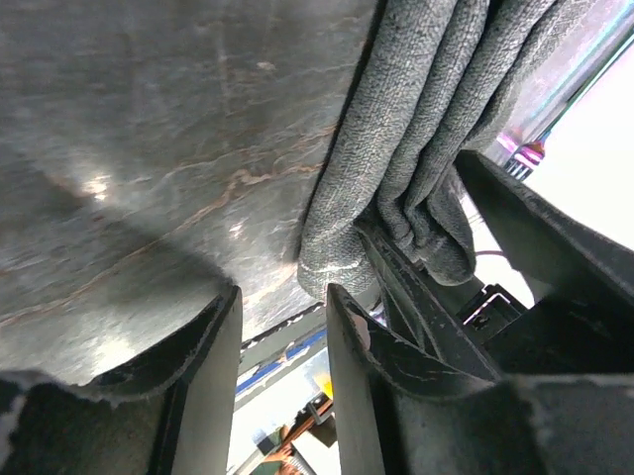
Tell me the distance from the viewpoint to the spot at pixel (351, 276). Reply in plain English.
Estimated at 17.4 cm.

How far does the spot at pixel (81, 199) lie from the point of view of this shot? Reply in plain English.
It's 6.9 cm away.

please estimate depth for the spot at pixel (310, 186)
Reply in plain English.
Approximately 13.3 cm.

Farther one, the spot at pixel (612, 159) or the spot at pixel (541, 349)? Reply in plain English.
I'd go with the spot at pixel (612, 159).

